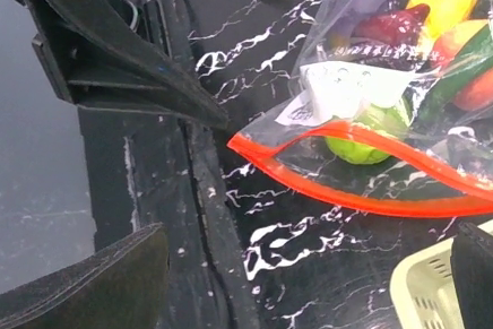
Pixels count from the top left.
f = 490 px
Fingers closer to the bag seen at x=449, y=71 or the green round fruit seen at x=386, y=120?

the green round fruit

